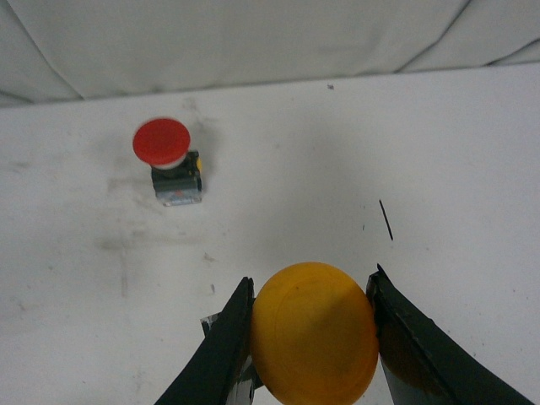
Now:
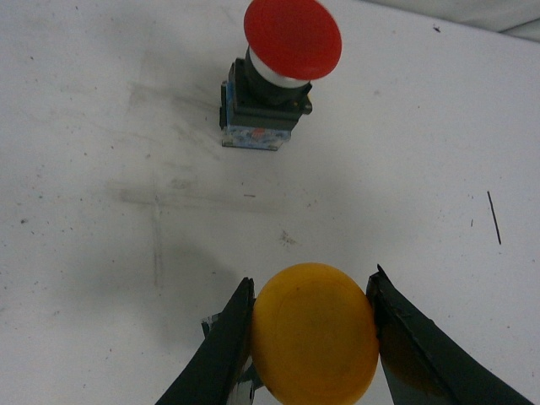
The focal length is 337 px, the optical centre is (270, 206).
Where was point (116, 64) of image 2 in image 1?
[99, 169]
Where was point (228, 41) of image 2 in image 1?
hidden
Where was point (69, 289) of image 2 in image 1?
[74, 303]
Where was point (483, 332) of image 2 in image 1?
hidden
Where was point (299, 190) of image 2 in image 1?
[217, 224]
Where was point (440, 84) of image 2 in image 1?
[333, 127]
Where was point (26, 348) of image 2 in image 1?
[52, 337]
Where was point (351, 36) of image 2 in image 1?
[256, 112]
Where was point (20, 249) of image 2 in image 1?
[49, 283]
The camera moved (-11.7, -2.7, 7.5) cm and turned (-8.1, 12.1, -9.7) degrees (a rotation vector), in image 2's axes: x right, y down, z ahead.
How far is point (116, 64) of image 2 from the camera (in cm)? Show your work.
Match in image 1: (99, 169)
Lens distortion: small
Without the rotation = (99, 169) rotated by (8.1, -12.1, 9.7) degrees = (4, 70)
Parallax in x = 4 - 116 = -112 px
Pixels from centre = 4 - 270 = -266 px
Depth = (focal length · move right - pixels from centre · move ahead) / parallax = (337 · (-11.7) - (-266) · 7.5) / (-112) = (-3942.9 - (-1995)) / (-112) = -1947.9 / (-112) = 17.4 cm
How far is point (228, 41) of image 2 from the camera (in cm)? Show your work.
Match in image 1: hidden, so can't triangulate
Depth by eye ≈ 20.0 cm
